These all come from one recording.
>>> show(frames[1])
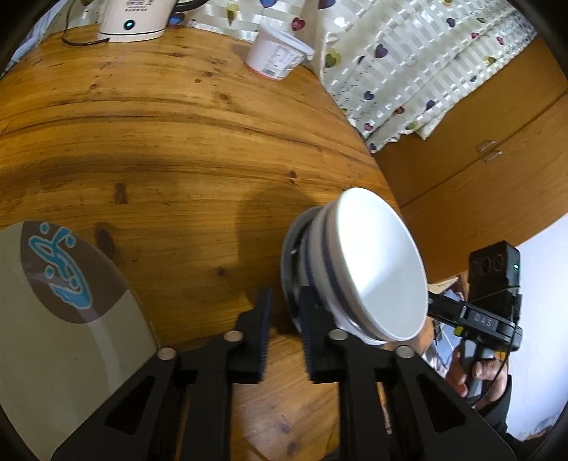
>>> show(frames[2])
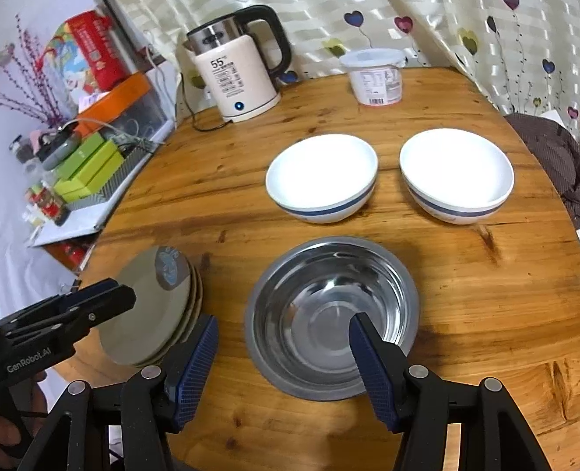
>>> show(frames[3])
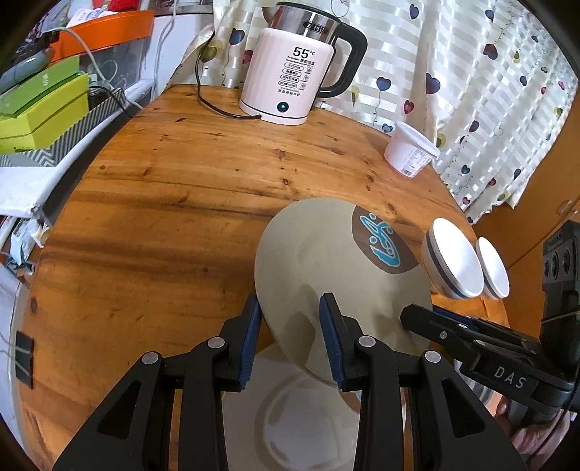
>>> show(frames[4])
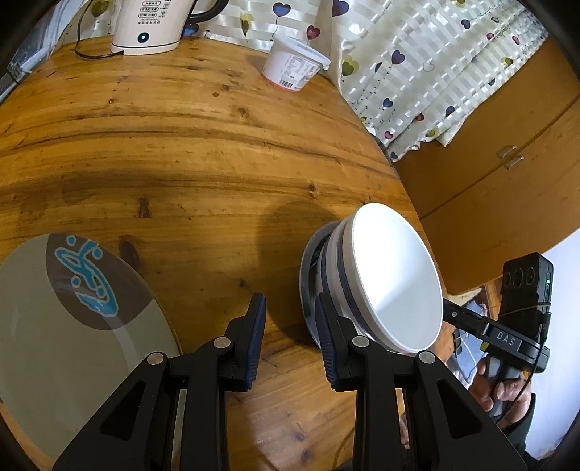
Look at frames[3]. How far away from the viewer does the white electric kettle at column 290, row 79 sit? About 30.3 centimeters.
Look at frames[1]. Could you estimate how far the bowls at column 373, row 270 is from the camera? About 17.4 centimeters.
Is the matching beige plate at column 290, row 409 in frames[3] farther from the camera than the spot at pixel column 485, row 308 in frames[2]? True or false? False.
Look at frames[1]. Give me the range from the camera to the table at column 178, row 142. About 16.9 centimeters.
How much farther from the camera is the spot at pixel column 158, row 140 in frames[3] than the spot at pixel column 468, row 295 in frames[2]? 6.5 centimeters.
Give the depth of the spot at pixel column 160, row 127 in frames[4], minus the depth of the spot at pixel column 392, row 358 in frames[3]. 11.3 centimeters.
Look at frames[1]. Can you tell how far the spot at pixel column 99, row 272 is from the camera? About 7.7 centimeters.
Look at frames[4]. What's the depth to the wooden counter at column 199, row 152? About 19.0 centimeters.
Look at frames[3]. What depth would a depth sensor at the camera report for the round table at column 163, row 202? About 20.3 centimeters.
